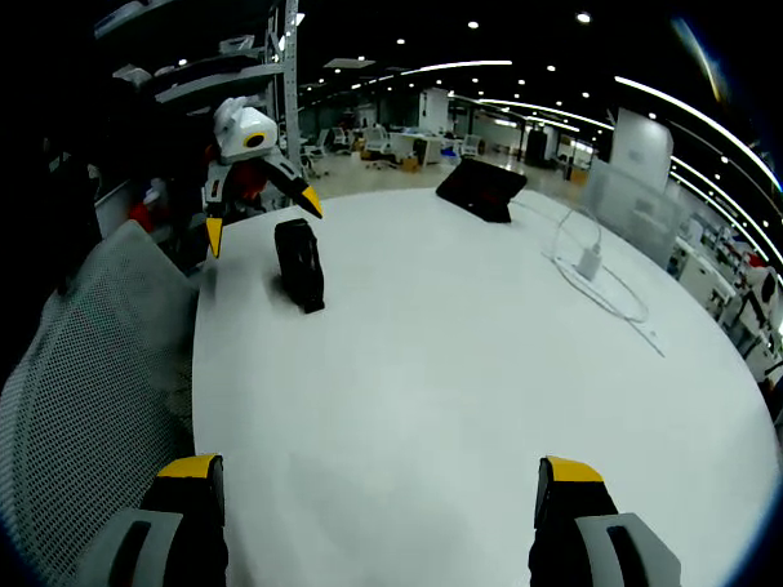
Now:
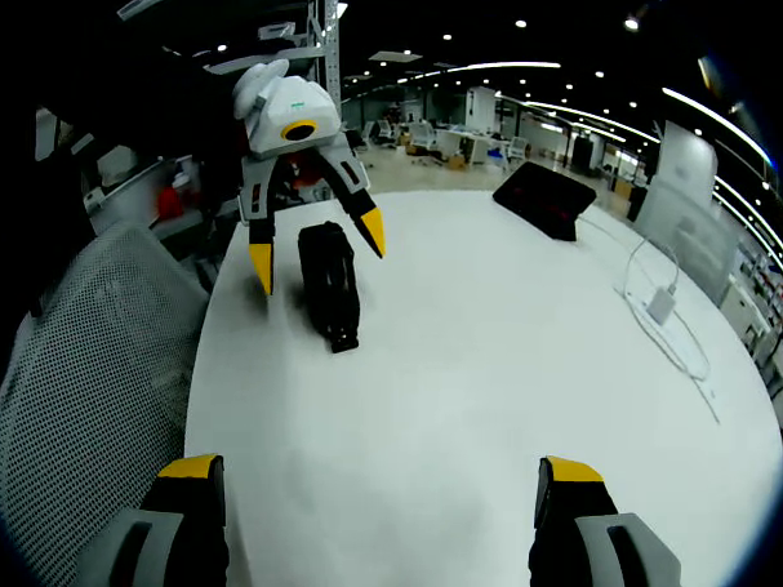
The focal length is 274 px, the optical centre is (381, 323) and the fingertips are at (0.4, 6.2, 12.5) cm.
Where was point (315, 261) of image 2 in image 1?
[290, 247]
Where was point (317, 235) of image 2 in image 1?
[289, 227]
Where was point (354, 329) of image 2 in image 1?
[320, 294]
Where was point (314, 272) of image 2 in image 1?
[289, 256]
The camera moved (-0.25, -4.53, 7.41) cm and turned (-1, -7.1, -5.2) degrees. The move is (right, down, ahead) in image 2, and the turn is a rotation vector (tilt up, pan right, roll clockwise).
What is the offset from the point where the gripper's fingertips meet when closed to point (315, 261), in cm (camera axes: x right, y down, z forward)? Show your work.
Same point in image 1: (290, 247)
Lens distortion: too large to triangulate
Estimated depth ~ 23.8 cm
Right of the camera ~ -6.0 cm
Down from the camera ~ -5.6 cm
Offset = (right, down, depth) - fingertips = (-6.0, -5.6, 23.8) - (0.4, 6.2, 12.5) = (-6.4, -11.8, 11.3) cm
Between the fingers? no
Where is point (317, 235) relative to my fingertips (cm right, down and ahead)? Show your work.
Same point in image 1: (289, 227)
Lens distortion: too large to triangulate
Estimated depth ~ 24.2 cm
Right of the camera ~ -6.0 cm
Down from the camera ~ -8.2 cm
Offset = (right, down, depth) - fingertips = (-6.0, -8.2, 24.2) - (0.4, 6.2, 12.5) = (-6.4, -14.4, 11.7) cm
Between the fingers? no
